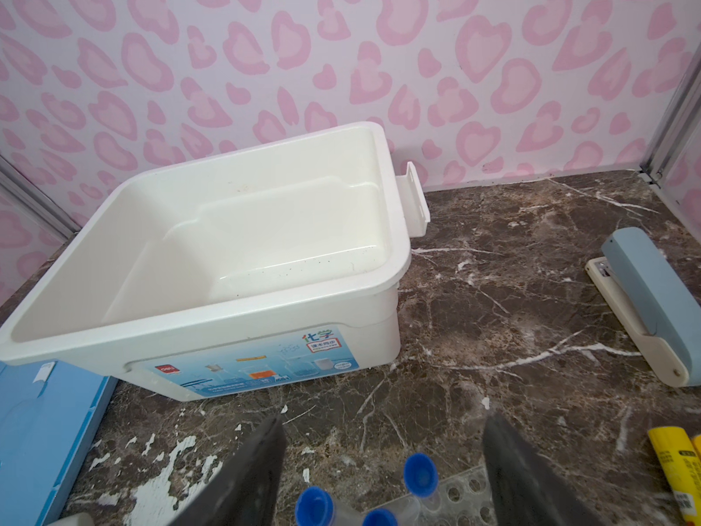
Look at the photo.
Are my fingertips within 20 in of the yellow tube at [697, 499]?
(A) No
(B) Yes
(B) Yes
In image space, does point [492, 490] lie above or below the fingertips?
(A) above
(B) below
(B) below
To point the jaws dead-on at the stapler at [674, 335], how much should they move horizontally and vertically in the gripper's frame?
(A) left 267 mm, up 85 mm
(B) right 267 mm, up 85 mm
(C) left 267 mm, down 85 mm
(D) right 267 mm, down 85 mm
(D) right 267 mm, down 85 mm
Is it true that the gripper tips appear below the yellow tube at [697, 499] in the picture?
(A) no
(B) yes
(A) no
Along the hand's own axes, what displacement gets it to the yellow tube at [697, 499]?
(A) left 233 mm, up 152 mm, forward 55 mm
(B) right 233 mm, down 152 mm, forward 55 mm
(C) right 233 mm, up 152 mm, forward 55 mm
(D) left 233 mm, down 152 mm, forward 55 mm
(B) right 233 mm, down 152 mm, forward 55 mm
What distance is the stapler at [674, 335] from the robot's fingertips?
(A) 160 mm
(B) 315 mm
(B) 315 mm
